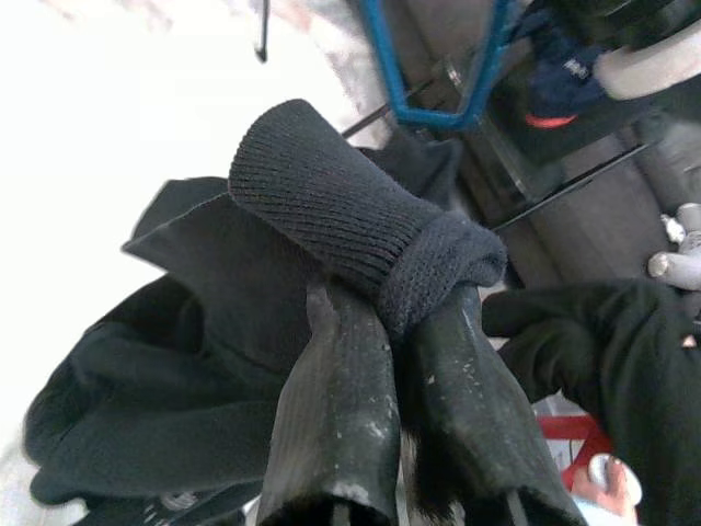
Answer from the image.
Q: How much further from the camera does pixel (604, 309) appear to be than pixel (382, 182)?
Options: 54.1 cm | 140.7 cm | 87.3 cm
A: 54.1 cm
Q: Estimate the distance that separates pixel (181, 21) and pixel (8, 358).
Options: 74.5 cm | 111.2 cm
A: 74.5 cm
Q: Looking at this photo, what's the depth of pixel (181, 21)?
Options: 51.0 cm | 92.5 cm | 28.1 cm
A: 92.5 cm
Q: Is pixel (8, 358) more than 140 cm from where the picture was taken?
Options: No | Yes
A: No
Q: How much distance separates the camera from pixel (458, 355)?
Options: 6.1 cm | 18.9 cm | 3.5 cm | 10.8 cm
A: 6.1 cm
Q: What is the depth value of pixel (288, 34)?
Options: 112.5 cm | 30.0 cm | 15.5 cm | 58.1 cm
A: 112.5 cm
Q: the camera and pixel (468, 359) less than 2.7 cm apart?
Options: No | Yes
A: No
